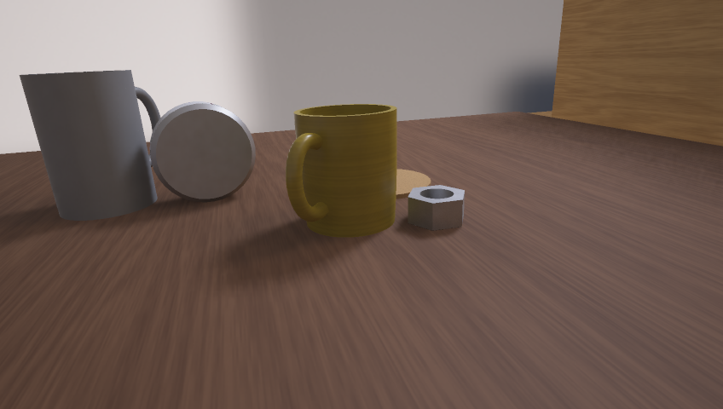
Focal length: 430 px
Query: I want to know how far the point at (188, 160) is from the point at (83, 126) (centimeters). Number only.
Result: 7.8
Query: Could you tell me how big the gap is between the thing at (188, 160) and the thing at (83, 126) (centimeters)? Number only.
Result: 0.4
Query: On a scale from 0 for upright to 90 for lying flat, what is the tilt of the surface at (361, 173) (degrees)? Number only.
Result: 1
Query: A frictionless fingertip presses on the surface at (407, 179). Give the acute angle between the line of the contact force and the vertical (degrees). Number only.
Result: 0
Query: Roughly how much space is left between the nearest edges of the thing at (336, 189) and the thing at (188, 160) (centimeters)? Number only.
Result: 7.7
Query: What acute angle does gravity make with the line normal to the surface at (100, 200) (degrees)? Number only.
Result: 90
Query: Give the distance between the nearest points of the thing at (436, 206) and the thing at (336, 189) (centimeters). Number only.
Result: 0.9
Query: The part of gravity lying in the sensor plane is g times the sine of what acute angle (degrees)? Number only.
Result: 71
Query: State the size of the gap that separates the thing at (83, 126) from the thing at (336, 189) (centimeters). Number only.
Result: 15.0
